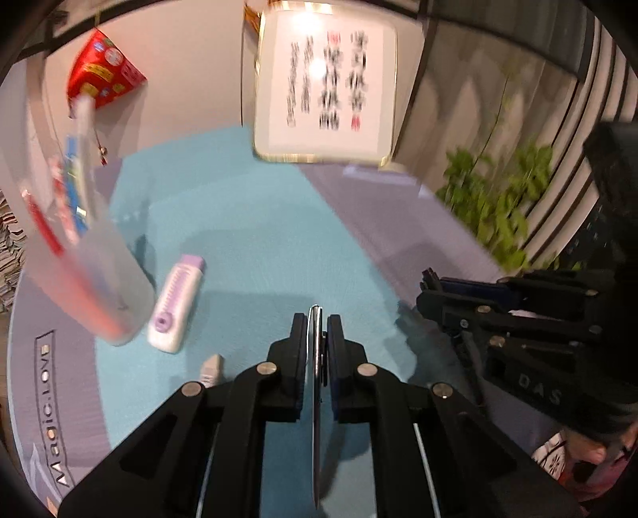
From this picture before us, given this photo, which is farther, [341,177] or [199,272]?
[341,177]

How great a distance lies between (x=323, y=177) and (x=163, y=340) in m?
0.244

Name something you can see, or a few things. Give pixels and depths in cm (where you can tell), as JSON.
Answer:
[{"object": "thin metal ruler", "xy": [316, 418]}, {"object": "frosted pen cup", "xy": [92, 287]}, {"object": "teal mat", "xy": [259, 238], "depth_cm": 21.4}, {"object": "framed calligraphy sign", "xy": [325, 83], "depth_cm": 26.1}, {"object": "small beige eraser", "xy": [211, 368], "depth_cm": 12.6}]

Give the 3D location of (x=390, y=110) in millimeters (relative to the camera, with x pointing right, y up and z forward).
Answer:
(100, 213, 289)

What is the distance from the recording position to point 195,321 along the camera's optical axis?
0.157 metres

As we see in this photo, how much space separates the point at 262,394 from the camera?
0.069 meters

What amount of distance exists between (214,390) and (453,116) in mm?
850

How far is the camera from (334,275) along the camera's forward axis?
0.200 meters

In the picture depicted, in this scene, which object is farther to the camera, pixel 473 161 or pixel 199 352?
pixel 473 161

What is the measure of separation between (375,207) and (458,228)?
4.34 inches

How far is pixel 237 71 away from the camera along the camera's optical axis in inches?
16.67

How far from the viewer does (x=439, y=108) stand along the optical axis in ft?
2.128

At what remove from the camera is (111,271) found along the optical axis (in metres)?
0.107

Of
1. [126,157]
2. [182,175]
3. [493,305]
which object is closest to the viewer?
[493,305]

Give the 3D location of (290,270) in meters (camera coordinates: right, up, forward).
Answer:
(-0.024, -0.008, 0.197)

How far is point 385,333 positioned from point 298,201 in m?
0.159

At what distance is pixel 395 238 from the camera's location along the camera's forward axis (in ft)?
0.776

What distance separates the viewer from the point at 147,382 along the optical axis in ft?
0.396
